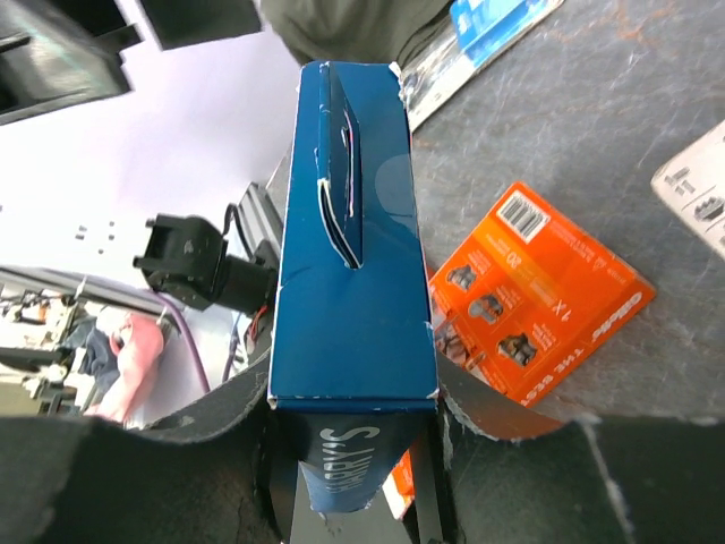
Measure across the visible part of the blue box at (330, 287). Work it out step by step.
Real size ≈ 3.2 cm
Opposite edges: (279, 287), (426, 287)
Size in the image = 426 - 279 = 147 px
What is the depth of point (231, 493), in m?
0.060
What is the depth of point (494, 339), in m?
0.239
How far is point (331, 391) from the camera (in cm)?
8.4
